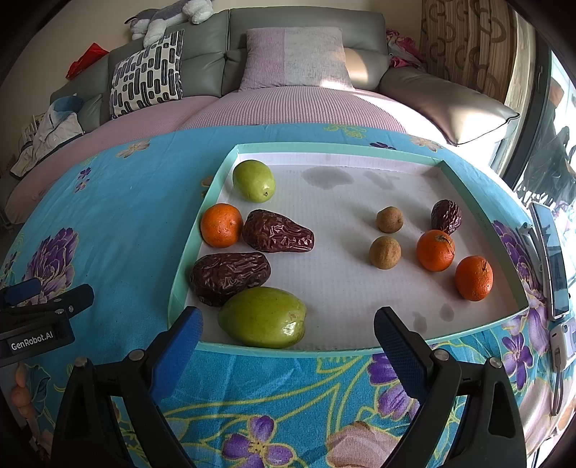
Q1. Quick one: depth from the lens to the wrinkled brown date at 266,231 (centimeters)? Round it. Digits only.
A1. 16

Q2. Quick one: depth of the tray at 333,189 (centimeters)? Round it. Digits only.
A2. 23

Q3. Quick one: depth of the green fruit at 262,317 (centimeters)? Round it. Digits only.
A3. 11

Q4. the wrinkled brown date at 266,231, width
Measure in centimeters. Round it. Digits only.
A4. 3

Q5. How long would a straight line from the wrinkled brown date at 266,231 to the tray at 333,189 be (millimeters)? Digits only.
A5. 110

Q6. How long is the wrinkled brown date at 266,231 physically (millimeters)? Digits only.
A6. 55

